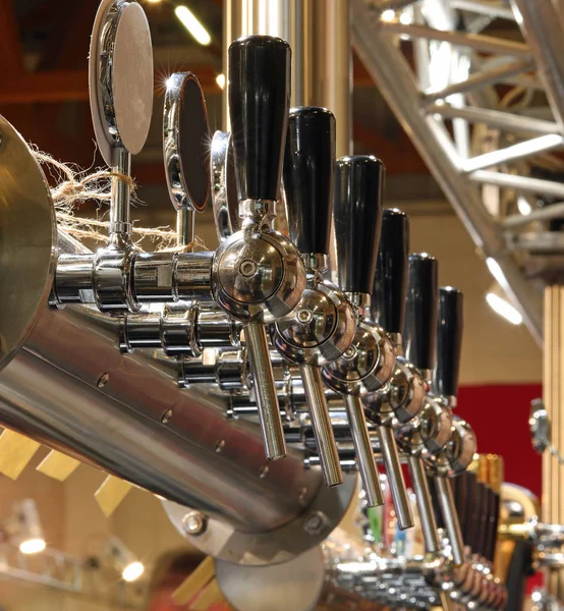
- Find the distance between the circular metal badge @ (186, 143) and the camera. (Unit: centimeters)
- It's about 114.6 cm away.
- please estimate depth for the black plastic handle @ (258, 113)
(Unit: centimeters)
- Depth: 100.4 cm.
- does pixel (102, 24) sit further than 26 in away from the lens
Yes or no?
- yes
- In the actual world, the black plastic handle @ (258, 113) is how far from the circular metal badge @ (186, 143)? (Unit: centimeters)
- 15.0 cm or so.
